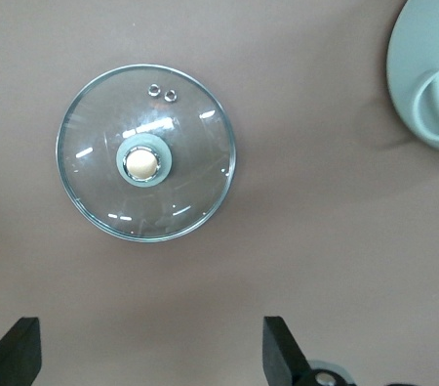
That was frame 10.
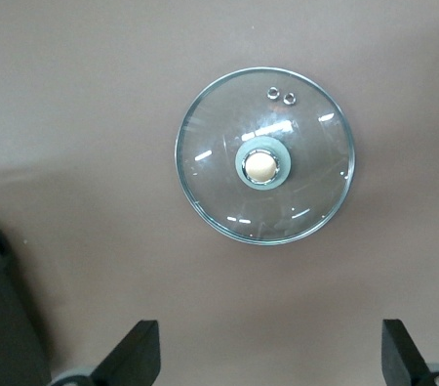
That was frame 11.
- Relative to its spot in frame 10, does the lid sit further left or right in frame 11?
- right
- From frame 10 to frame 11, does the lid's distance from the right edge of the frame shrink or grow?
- shrink
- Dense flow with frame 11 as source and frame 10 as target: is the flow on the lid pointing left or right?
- left
